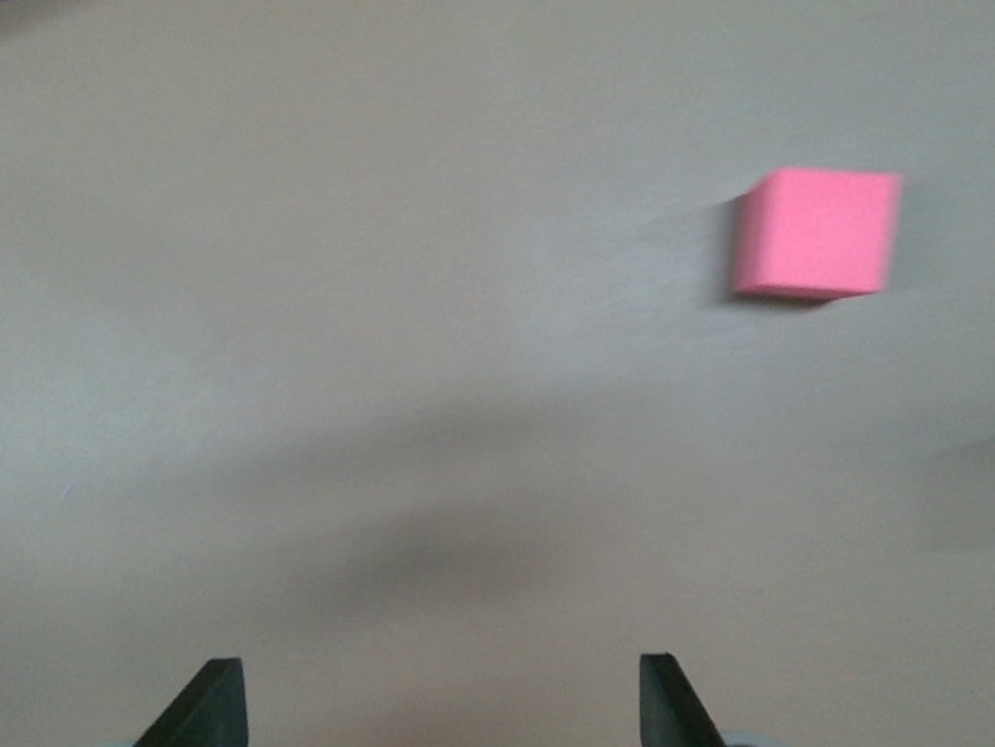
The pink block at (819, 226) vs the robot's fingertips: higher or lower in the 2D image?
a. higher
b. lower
a

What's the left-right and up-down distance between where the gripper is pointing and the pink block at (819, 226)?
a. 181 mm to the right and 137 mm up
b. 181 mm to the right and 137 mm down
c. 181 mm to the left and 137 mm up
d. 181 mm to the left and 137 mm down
a

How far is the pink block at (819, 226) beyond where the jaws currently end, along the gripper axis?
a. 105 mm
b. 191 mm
b

